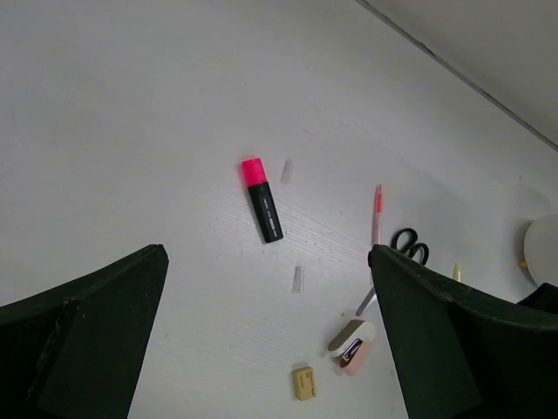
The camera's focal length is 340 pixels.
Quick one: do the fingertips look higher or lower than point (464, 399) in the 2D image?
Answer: Higher
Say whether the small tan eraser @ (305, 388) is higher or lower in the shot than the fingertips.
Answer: Lower
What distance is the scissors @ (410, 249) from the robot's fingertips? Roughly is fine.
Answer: Roughly 40cm
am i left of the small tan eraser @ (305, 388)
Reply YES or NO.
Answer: YES
